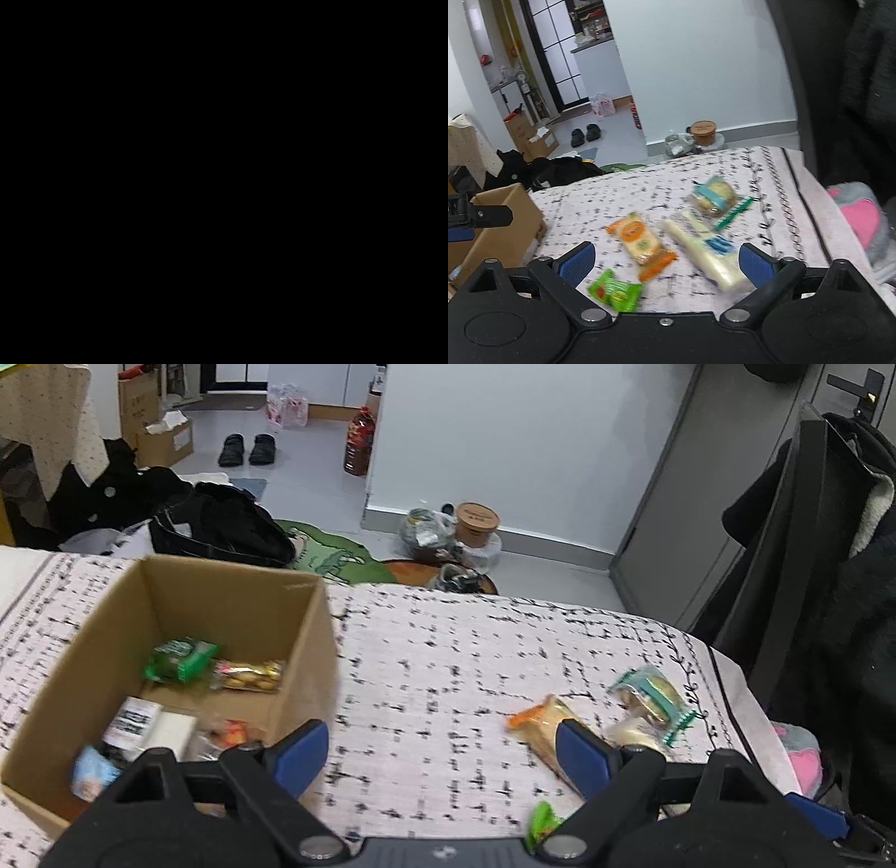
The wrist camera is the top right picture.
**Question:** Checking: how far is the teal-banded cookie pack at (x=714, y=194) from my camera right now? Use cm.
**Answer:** Roughly 30.5 cm from the viewpoint.

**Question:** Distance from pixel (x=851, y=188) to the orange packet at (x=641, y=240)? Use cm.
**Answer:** roughly 24.1 cm

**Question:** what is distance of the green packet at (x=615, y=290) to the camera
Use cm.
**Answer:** 22.9 cm.

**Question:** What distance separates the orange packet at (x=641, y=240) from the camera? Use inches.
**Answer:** I'd say 10.7 in.

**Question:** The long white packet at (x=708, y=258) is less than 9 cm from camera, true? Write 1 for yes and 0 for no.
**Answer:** 0

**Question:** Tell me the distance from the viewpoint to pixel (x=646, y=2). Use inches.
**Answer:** Close to 38.2 in.

